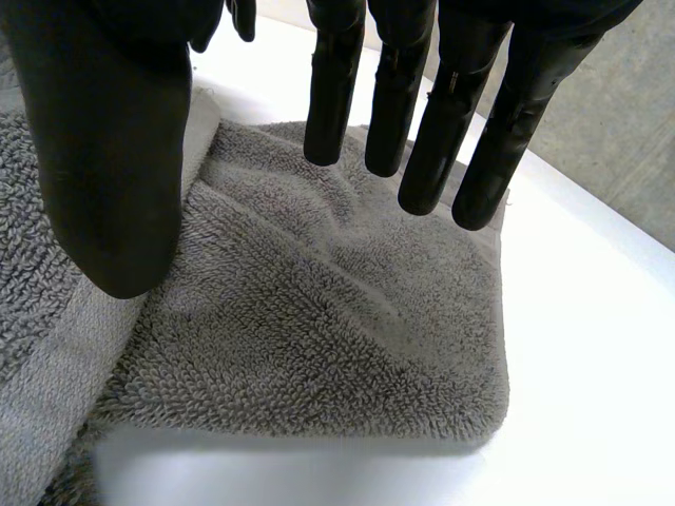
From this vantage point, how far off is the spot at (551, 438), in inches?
Around 8.4 in.
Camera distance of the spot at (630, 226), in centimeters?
56.8 cm, roughly.
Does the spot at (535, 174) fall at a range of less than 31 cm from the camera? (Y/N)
N
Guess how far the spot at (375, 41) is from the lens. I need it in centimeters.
Estimated at 88.9 cm.
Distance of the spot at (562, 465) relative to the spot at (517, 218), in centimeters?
26.7 cm or so.
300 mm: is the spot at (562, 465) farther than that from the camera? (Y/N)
N
